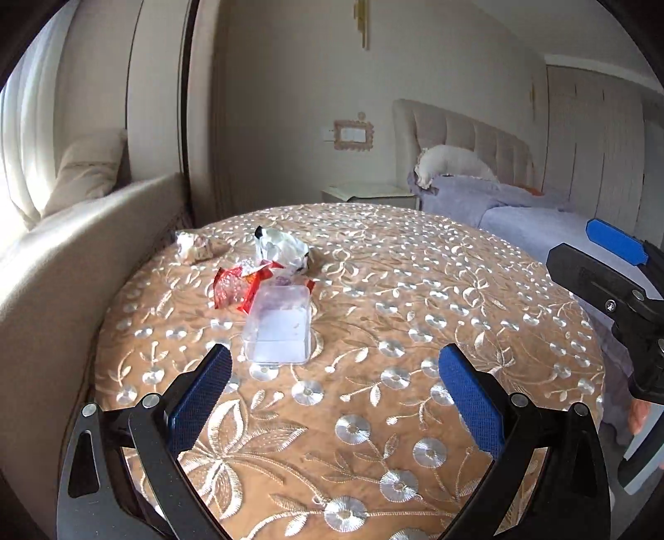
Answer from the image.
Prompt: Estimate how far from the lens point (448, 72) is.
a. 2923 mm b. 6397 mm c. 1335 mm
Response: c. 1335 mm

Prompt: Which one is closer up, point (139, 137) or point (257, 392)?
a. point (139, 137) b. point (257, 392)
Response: b. point (257, 392)

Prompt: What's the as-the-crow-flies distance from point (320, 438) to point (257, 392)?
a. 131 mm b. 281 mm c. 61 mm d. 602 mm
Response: c. 61 mm

